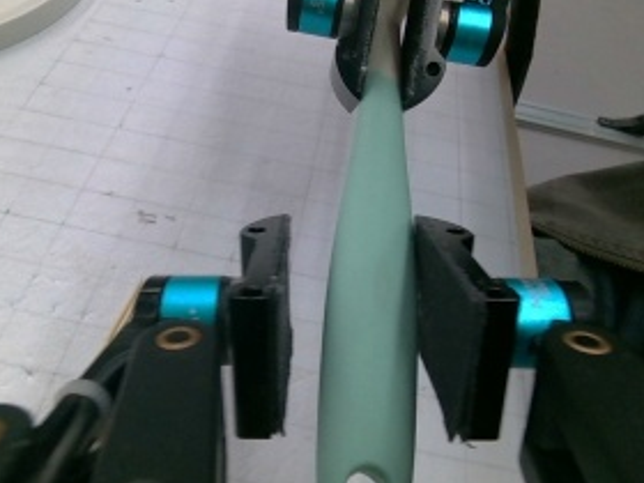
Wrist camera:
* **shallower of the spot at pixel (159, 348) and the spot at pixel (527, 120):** The spot at pixel (159, 348)
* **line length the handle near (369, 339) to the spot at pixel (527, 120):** 125 cm
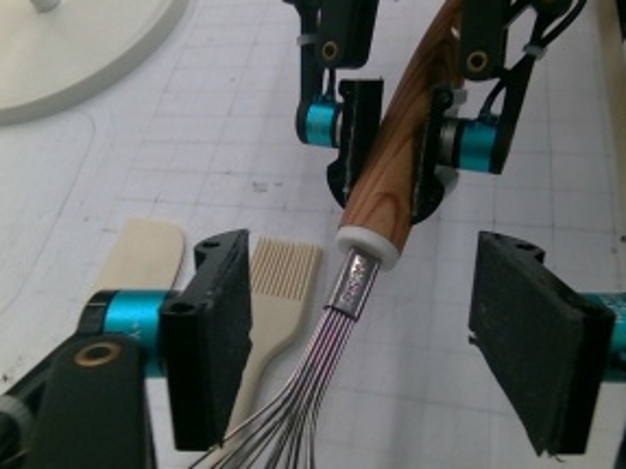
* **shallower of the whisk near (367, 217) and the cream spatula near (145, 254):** The whisk
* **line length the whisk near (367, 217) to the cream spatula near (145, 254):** 14 cm
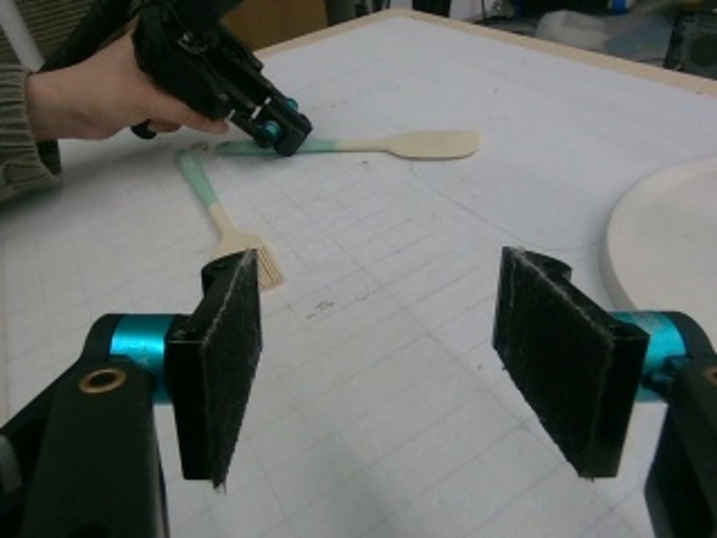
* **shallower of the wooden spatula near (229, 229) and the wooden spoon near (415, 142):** The wooden spatula
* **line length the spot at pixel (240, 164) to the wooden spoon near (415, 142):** 14 cm
